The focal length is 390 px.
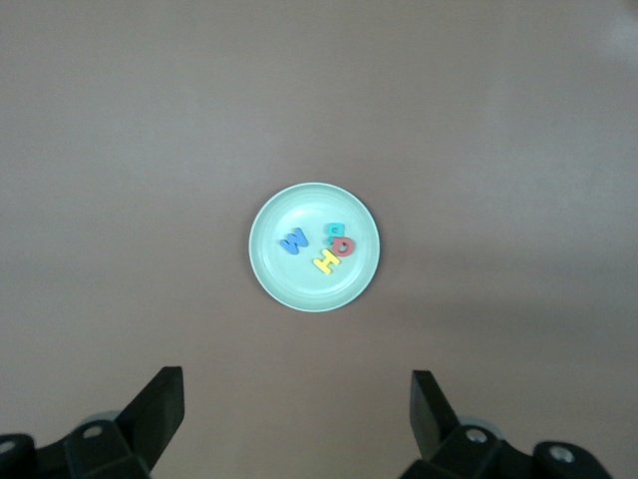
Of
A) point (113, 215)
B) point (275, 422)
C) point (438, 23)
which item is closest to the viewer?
point (438, 23)

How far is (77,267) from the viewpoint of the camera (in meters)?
0.627

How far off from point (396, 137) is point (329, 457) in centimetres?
54.6

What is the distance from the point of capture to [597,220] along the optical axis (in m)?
0.607

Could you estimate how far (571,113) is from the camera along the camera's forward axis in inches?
23.12

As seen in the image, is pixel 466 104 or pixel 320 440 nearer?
pixel 466 104

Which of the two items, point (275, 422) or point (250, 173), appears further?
point (275, 422)

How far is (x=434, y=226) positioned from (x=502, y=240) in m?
0.113

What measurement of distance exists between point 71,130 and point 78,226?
0.493 feet

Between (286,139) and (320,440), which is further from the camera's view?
(320,440)

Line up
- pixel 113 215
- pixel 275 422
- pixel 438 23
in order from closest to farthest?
pixel 438 23
pixel 113 215
pixel 275 422

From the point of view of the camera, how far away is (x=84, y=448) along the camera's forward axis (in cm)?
9.7

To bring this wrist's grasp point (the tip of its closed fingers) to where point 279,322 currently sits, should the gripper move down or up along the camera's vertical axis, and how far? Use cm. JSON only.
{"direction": "down", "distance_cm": 6.7}

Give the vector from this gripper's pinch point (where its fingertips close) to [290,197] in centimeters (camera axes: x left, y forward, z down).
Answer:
(3.8, 43.3, -13.4)

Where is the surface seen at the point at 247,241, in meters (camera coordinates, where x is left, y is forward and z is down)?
(0.119, 0.619, -0.003)

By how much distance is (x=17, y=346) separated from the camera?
0.645 metres

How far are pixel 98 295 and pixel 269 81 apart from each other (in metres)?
0.444

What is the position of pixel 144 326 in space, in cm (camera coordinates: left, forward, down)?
(29.6, 63.8, 13.8)

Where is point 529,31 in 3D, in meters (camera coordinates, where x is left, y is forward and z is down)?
(-0.311, 0.574, -0.318)

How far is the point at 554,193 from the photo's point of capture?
602 millimetres

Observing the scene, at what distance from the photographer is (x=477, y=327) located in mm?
630

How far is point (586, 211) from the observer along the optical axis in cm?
60.6

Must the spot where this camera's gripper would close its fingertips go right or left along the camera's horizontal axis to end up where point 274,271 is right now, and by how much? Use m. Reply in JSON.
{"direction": "left", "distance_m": 0.065}

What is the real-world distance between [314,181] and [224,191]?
0.467ft

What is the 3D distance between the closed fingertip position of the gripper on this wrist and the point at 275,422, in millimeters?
552

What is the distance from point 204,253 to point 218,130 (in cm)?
19.6

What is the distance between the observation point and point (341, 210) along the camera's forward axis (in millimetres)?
604
